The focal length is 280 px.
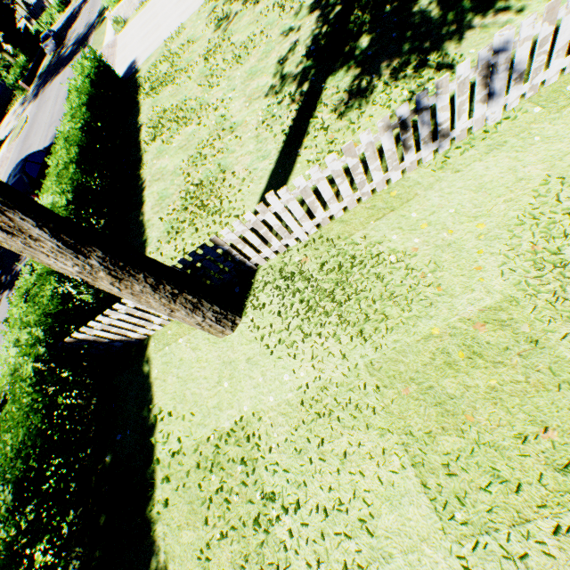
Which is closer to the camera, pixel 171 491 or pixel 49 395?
pixel 171 491

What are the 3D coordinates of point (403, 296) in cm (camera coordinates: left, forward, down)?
(-170, 411, 16)

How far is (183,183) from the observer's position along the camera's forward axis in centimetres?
837

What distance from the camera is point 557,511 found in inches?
106

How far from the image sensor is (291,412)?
425 centimetres

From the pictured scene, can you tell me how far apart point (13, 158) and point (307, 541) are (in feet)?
103

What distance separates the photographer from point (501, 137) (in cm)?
433

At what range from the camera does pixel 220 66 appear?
1033 centimetres

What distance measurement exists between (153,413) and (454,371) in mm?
5250

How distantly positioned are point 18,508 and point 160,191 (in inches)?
304

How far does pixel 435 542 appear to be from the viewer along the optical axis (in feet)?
9.83

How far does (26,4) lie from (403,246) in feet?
319

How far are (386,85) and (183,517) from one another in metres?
8.67

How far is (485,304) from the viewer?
11.8 feet

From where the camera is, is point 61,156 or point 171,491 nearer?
point 171,491

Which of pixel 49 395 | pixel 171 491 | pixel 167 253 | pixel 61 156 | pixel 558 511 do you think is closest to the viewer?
pixel 558 511

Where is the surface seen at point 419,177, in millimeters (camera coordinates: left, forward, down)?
(-2243, 4738, -1784)

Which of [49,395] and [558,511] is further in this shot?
[49,395]

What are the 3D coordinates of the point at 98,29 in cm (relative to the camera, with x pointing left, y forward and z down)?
(1727, 2638, -2361)

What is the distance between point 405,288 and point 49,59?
5337 centimetres

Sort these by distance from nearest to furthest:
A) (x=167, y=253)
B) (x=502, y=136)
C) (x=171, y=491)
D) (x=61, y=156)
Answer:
(x=502, y=136) < (x=171, y=491) < (x=167, y=253) < (x=61, y=156)

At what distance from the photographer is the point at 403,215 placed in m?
4.61

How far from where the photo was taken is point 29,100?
30.4 meters
